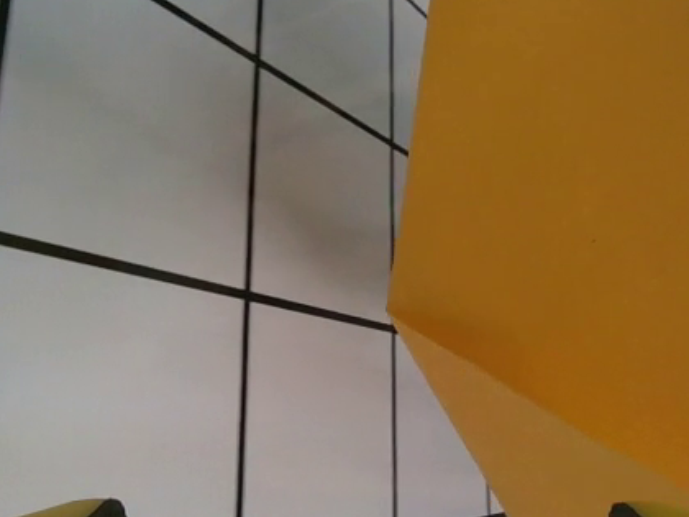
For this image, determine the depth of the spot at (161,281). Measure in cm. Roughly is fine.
Relative to the camera, the spot at (161,281) sits at a depth of 22 centimetres.

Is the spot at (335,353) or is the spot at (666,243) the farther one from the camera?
Between the spot at (335,353) and the spot at (666,243), the greater distance from the camera belongs to the spot at (335,353).

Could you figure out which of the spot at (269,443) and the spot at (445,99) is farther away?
Measured from the camera, the farther of the spot at (269,443) and the spot at (445,99) is the spot at (269,443).

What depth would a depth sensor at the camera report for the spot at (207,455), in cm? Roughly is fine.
From the viewpoint of this photo, the spot at (207,455) is 22 centimetres away.

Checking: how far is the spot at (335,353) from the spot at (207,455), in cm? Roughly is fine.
Going straight from the spot at (335,353) to the spot at (207,455) covers 8 centimetres.

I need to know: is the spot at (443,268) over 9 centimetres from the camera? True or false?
true

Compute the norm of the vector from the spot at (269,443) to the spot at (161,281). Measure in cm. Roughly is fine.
distance from the spot at (269,443) to the spot at (161,281) is roughly 8 centimetres

